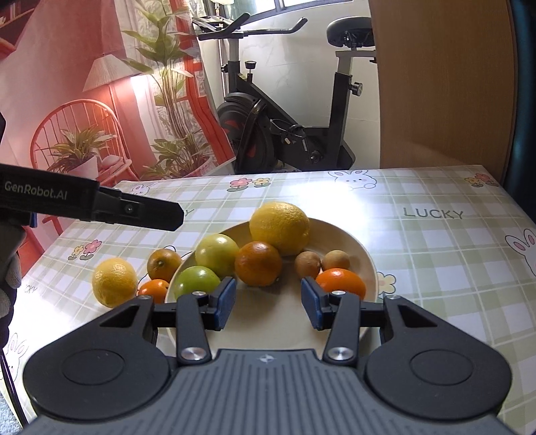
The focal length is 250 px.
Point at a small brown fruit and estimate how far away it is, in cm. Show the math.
Location: (308, 262)
Opposite edges: (294, 265), (320, 265)
Size in the image = 320 − 294 = 26 px
Actual size ≈ 2.3 cm
Distance from the camera = focal length × actual size ÷ size in the image = 250 × 2.3 ÷ 26 = 22.1 cm
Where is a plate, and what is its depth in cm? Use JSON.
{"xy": [268, 318], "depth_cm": 20.7}
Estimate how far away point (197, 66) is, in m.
0.994
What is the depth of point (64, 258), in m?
0.345
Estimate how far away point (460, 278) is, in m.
0.188
